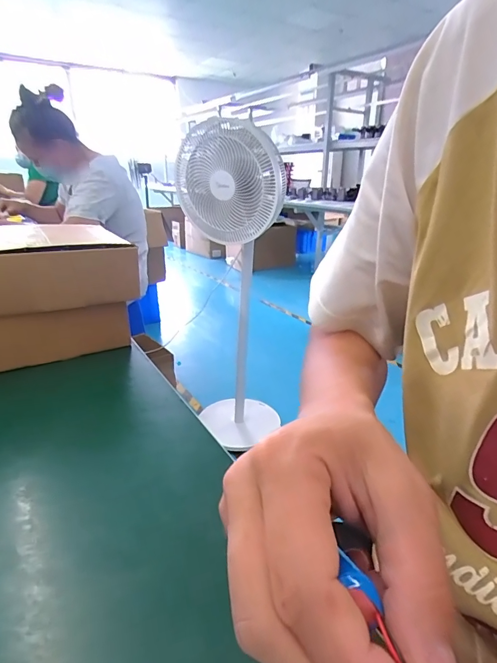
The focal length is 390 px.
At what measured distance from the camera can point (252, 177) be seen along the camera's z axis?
3.539 ft

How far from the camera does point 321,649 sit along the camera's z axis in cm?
10.5

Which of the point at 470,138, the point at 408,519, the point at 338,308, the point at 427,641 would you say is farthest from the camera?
the point at 338,308

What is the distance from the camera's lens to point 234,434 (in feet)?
4.954

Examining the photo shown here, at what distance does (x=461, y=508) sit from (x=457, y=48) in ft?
0.827

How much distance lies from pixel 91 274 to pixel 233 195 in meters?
0.728

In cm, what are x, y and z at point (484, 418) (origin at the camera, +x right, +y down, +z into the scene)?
(12.4, 4.6, 20.5)

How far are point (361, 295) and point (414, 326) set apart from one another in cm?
6.8

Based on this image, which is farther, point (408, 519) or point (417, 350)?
point (417, 350)

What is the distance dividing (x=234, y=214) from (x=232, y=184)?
84mm

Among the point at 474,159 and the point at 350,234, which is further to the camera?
the point at 350,234

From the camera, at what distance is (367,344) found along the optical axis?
328 millimetres

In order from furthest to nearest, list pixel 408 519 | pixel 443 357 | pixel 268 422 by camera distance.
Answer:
pixel 268 422 → pixel 443 357 → pixel 408 519

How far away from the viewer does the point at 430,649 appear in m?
0.109

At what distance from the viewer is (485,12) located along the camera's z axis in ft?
0.658

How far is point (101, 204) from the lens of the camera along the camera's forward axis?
1.363 metres

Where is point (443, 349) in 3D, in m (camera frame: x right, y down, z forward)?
(0.118, 0.011, 0.237)

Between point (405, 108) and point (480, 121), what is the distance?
0.174 feet

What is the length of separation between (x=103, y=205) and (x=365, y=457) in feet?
4.682

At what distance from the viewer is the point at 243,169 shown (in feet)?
3.522

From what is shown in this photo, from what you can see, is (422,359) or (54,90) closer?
(422,359)

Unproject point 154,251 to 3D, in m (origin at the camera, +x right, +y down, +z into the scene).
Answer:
(-0.564, -0.482, 2.356)

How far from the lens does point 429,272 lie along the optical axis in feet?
0.770
